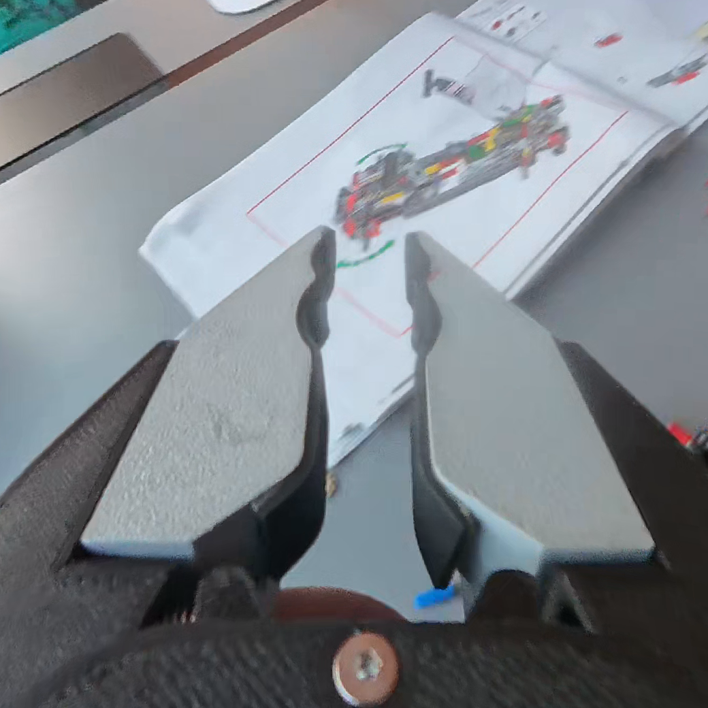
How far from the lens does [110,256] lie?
1.123ft

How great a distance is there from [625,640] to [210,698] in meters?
0.040

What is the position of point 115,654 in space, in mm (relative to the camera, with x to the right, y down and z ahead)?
(-22, 27, 56)

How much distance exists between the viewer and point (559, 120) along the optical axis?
0.299 metres

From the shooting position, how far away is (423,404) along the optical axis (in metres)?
0.086

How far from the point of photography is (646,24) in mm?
336

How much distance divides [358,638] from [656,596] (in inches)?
1.29

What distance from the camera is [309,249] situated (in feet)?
0.393

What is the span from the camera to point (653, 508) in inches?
2.74

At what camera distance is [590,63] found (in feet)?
1.085

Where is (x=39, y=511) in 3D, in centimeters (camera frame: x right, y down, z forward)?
(-3.8, 1.9, 7.2)

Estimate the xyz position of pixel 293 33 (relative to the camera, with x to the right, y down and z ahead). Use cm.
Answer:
(-4.7, -25.9, 41.2)

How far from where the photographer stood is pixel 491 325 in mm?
97

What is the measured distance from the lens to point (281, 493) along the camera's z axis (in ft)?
0.239
